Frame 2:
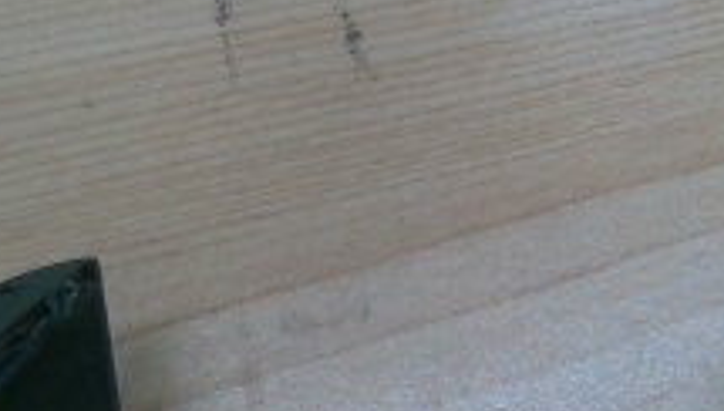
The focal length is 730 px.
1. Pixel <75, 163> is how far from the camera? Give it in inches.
The range from the camera to pixel <75, 163> is 4.6 inches.
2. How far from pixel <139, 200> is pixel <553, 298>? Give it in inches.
The actual distance between pixel <553, 298> and pixel <139, 200> is close to 2.5 inches.
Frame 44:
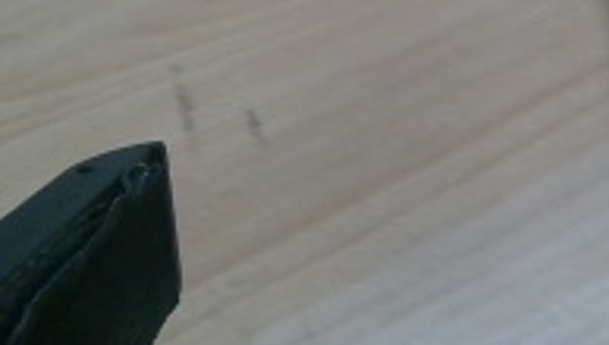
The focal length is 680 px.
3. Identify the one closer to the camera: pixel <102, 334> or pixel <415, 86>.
Of pixel <102, 334> and pixel <415, 86>, nearest the camera position is pixel <102, 334>.
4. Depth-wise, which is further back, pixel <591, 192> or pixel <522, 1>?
Ranking pixel <591, 192> and pixel <522, 1> by depth, the farther comes out as pixel <522, 1>.
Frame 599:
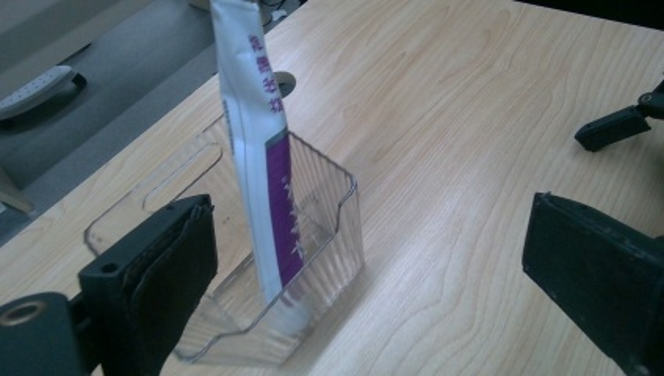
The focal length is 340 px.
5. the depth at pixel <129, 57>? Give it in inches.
Judging by eye, pixel <129, 57> is 63.8 inches from the camera.
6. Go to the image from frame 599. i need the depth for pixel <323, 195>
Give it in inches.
From the lens, pixel <323, 195> is about 8.4 inches away.
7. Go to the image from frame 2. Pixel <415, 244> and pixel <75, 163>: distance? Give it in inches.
Going straight from pixel <415, 244> to pixel <75, 163> covers 2.2 inches.
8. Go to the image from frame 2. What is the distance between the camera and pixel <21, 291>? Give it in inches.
Looking through the camera, pixel <21, 291> is about 3.0 inches away.
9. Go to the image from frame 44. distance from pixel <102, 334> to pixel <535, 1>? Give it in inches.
Pixel <535, 1> lies at a distance from pixel <102, 334> of about 7.0 inches.
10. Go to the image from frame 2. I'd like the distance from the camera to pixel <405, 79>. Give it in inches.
The depth of pixel <405, 79> is 4.8 inches.
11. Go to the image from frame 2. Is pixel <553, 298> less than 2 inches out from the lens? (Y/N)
N
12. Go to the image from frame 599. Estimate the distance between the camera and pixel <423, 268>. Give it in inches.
The camera sees pixel <423, 268> at a depth of 9.6 inches.
